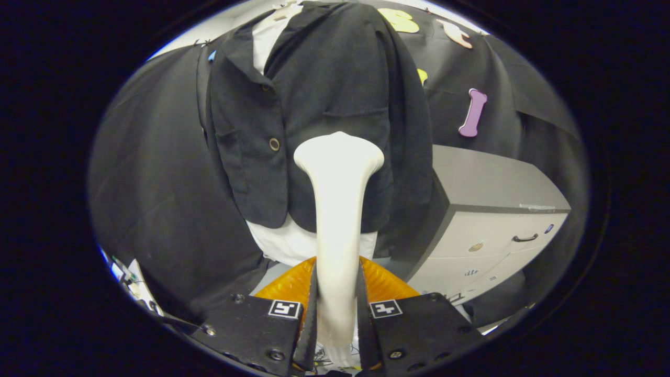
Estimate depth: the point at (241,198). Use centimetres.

36.4 centimetres

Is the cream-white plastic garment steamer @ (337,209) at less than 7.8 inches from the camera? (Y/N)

Y

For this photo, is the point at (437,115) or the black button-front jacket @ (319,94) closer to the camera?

The black button-front jacket @ (319,94)

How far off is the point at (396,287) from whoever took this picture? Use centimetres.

8.4 centimetres

